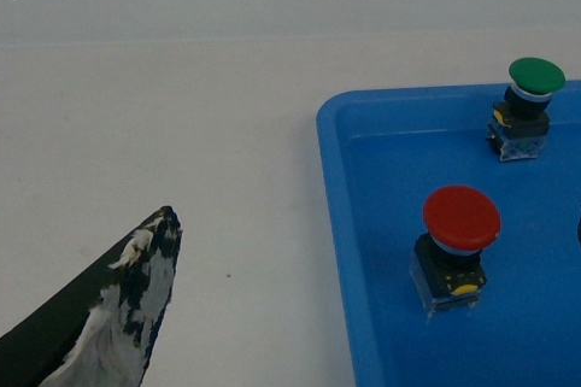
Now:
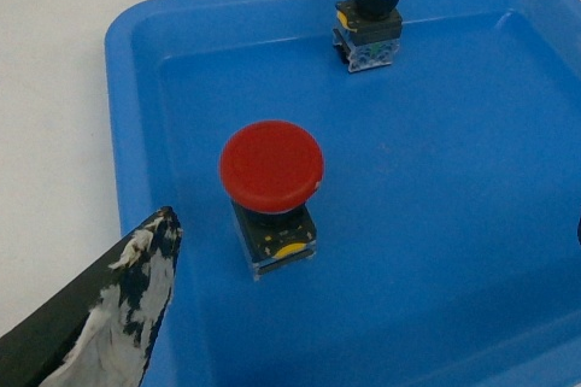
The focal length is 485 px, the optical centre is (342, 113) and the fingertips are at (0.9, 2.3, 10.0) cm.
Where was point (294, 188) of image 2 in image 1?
[480, 234]
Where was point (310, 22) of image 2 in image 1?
[466, 118]
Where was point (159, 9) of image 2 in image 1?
[354, 99]
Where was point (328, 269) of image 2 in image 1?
[487, 318]
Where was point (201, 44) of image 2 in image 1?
[382, 128]
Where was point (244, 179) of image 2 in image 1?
[442, 222]
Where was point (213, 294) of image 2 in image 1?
[395, 322]
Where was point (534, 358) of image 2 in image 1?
out of view
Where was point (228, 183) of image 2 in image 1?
[430, 225]
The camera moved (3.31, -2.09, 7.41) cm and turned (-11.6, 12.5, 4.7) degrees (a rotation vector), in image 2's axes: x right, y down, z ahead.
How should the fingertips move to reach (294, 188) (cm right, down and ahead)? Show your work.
Match in image 1: (480, 234)
Lens distortion: small
Without the rotation = (480, 234) rotated by (11.6, -12.5, -4.7) degrees = (373, 124)
Parallax in x = 373 − 294 = 79 px
Pixels from centre = 373 − 342 = 31 px
Depth = (focal length × move right − pixels from centre × move ahead) / parallax = (485 × 3.31 − 31 × 7.41) / 79 = (1605.35 − 229.71) / 79 = 1375.64 / 79 = 17.4 cm
Right of the camera = (x − centre x) × depth / focal length = (294 − 342) × 17.4 / 485 = -1.7 cm
Down from the camera = (y − centre y) × depth / focal length = (188 − 113) × 17.4 / 485 = 2.7 cm
From the fingertips = (right, down, depth) − fingertips = (-1.7, 2.7, 17.4) − (0.9, 2.3, 10.0) = (-2.6, 0.4, 7.4) cm
Between the fingers? no
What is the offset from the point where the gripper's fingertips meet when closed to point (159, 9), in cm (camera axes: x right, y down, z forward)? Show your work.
Match in image 1: (354, 99)
Lens distortion: small
Without the rotation = (354, 99) rotated by (11.6, -12.5, -4.7) degrees = (240, 1)
Parallax in x = 240 − 159 = 81 px
Pixels from centre = 240 − 342 = -102 px
Depth = (focal length × move right − pixels from centre × move ahead) / parallax = (485 × 3.31 − (-102) × 7.41) / 81 = (1605.35 − (-755.82)) / 81 = 2361.17 / 81 = 29.2 cm
Right of the camera = (x − centre x) × depth / focal length = (159 − 342) × 29.2 / 485 = -11.0 cm
Down from the camera = (y − centre y) × depth / focal length = (9 − 113) × 29.2 / 485 = -6.3 cm
From the fingertips = (right, down, depth) − fingertips = (-11.0, -6.3, 29.2) − (0.9, 2.3, 10.0) = (-11.9, -8.6, 19.2) cm
Between the fingers? no
